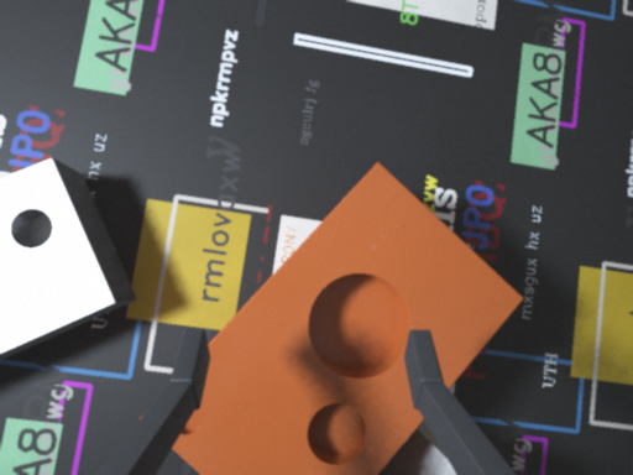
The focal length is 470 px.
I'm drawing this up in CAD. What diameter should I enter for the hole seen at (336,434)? approx. 0.023m
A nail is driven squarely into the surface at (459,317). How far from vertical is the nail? approx. 0°
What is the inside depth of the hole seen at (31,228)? approx. 0.017m
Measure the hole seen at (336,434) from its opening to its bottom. approx. 0.011m
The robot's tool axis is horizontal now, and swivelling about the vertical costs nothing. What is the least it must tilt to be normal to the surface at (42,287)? approx. 90°
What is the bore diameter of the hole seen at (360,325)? approx. 0.042m
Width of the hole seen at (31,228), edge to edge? approx. 0.018m
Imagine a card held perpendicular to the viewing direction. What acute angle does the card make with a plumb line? approx. 82°
